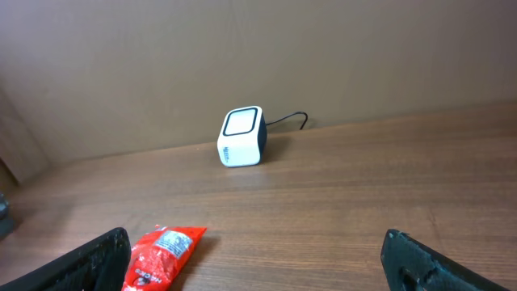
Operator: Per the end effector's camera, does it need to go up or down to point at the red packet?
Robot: down
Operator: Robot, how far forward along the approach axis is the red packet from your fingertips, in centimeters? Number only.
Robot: 16.9
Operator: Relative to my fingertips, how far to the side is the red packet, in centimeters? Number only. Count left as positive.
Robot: 11.8
